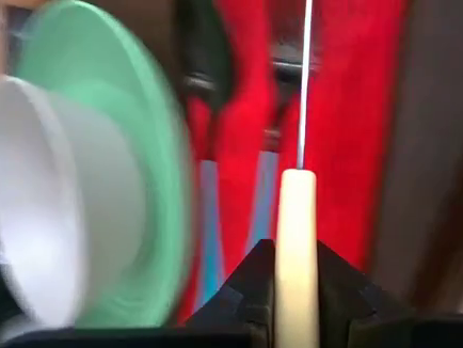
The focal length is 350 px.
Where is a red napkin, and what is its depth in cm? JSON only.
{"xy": [355, 25], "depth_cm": 13.8}
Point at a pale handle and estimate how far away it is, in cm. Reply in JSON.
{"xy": [296, 278], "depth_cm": 7.9}
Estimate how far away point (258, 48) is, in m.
0.17
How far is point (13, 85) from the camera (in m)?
0.22
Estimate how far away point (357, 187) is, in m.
0.15
